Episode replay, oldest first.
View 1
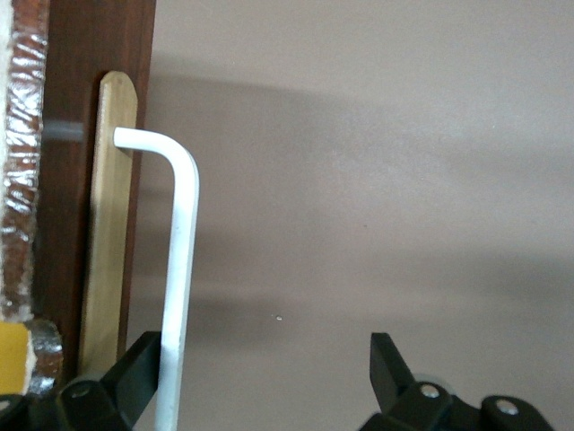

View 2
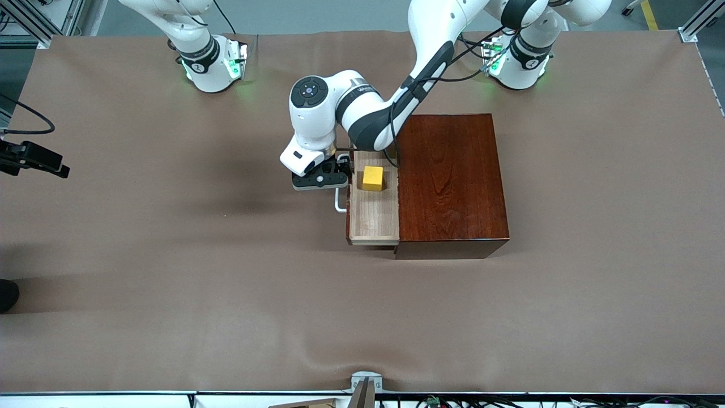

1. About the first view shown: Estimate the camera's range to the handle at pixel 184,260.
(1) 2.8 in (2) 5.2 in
2
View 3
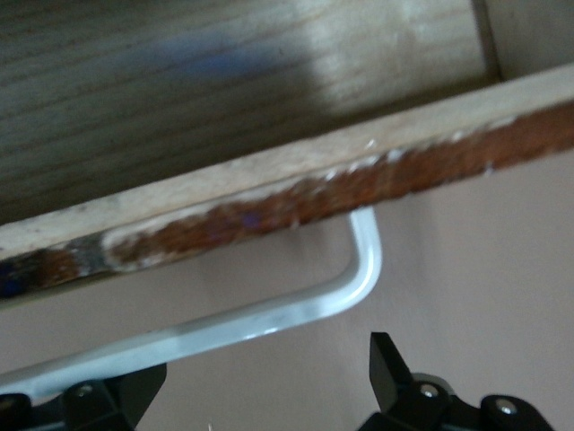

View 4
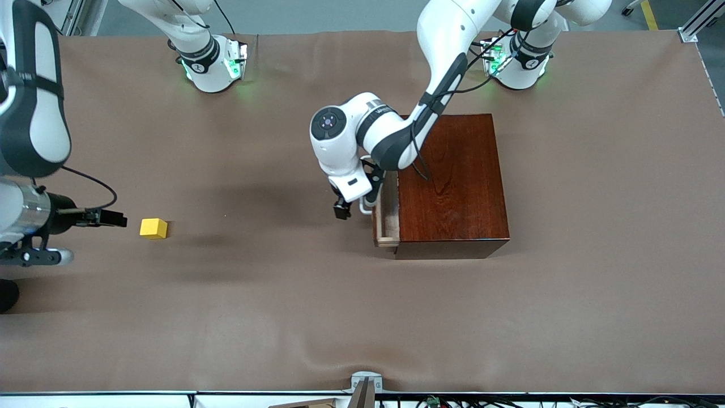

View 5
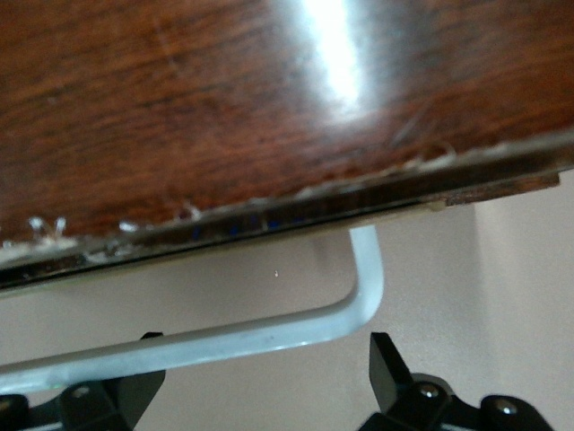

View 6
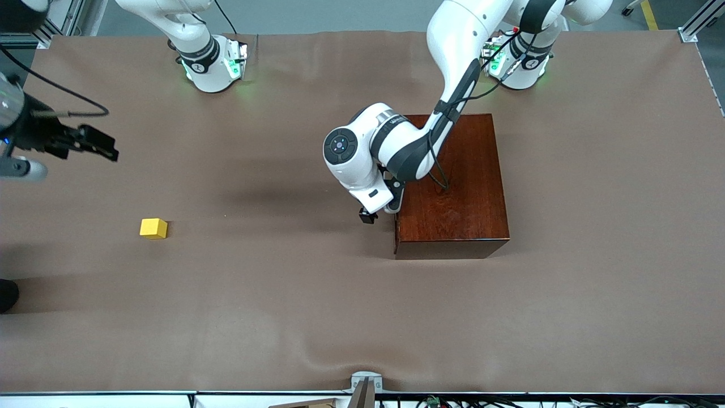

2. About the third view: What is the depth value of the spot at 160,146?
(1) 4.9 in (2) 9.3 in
2
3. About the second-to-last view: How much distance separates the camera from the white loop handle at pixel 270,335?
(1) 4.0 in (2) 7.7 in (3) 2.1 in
1
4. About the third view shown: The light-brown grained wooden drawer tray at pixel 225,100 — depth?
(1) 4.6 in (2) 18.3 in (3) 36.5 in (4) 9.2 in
4
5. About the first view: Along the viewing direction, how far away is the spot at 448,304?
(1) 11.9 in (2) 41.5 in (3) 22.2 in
1
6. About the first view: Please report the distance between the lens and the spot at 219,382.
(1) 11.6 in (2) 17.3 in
1
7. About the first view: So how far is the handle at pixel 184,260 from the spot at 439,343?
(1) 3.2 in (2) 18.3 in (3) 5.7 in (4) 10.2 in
4
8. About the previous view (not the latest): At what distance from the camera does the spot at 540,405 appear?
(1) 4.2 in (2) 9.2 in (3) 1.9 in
2
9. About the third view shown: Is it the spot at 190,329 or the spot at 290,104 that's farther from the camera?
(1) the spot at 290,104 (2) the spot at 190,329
1
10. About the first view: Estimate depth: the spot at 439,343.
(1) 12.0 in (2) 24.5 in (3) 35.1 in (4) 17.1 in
1
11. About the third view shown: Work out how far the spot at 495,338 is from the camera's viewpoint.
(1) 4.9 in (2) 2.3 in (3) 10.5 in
3
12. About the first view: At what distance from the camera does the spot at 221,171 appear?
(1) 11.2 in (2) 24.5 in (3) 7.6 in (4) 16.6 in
1
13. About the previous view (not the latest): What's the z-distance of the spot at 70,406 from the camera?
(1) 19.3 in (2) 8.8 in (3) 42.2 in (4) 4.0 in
4
